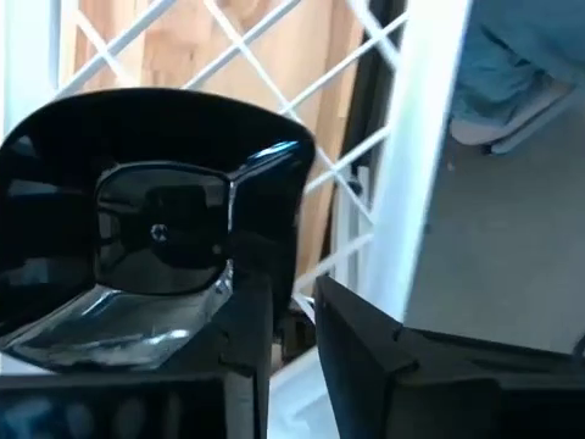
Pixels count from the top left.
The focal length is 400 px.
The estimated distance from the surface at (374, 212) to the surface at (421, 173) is 18 millimetres.
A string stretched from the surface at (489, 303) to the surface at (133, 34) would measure 945 millimetres.
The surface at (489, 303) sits 946 millimetres from the camera.
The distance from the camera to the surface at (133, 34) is 251 millimetres.
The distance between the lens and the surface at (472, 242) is 917 millimetres.
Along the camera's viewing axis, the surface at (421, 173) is 123 millimetres out.
